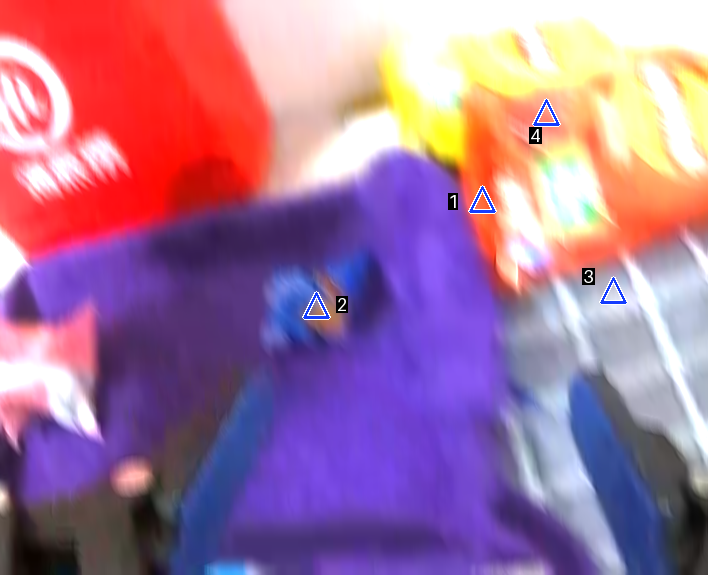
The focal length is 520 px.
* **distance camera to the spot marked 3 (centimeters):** 25
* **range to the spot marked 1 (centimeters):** 26
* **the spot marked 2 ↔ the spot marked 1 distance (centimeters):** 10
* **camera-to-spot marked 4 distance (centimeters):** 24
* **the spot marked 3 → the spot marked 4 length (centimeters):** 10
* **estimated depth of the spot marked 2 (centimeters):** 28
